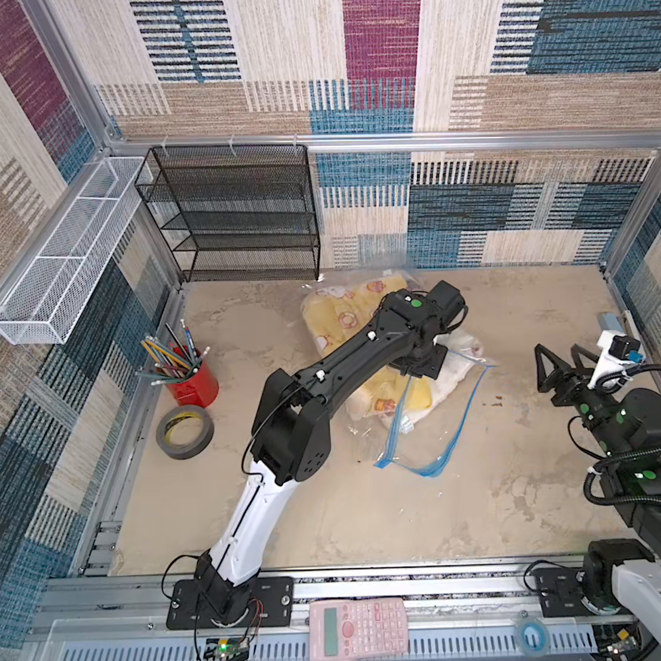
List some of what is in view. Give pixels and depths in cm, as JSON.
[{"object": "red pencil cup", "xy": [205, 388], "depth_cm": 97.5}, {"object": "black wire mesh shelf", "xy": [220, 209], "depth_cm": 110.7}]
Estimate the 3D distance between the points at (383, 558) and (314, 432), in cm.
40.1
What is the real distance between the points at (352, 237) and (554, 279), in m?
0.553
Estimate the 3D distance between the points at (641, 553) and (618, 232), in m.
0.803
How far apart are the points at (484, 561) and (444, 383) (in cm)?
33.5
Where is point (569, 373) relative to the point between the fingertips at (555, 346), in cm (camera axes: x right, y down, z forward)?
-1.4, 3.5, -9.1
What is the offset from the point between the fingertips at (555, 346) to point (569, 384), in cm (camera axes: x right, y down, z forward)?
-1.5, 5.2, -9.4
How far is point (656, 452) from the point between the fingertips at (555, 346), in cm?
23.3
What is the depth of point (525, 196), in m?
1.099
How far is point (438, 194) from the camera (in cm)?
108.8
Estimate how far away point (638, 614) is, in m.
0.600
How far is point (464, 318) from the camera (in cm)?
77.7
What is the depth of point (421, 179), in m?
1.057
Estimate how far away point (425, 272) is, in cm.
123.7
